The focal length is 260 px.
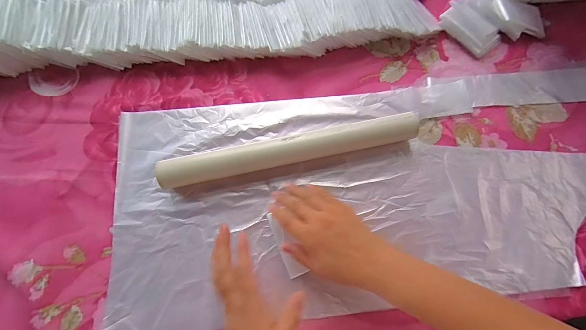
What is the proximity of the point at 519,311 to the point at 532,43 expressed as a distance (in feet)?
1.462

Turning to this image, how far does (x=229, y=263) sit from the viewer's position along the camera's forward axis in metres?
0.279

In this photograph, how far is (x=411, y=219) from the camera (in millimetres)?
362

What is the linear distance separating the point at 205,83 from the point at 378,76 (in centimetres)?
28.1

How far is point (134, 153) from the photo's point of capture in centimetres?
37.9

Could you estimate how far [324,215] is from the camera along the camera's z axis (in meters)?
0.291

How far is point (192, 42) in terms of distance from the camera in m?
0.396

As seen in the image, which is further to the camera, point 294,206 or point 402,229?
point 402,229

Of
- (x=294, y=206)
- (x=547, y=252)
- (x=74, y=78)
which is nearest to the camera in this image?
(x=294, y=206)

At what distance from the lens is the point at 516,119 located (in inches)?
15.99

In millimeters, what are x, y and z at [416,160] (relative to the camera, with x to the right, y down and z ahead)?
(183, -7, 388)

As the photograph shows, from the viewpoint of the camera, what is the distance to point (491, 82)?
0.423 m

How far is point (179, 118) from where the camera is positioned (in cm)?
40.0

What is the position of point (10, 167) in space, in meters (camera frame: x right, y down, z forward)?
(-0.400, 0.003, 0.372)

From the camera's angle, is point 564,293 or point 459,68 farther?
point 459,68

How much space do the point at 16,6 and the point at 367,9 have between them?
20.70 inches

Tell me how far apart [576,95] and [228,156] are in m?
0.547

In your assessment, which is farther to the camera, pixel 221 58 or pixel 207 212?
pixel 221 58

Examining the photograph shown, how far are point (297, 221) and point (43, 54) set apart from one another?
451mm

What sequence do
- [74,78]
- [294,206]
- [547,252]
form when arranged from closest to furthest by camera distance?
[294,206]
[547,252]
[74,78]

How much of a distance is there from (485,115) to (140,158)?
0.524 meters

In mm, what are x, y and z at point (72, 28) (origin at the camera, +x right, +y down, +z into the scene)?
(-330, -204, 392)

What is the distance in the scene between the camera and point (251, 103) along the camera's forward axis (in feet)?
1.345
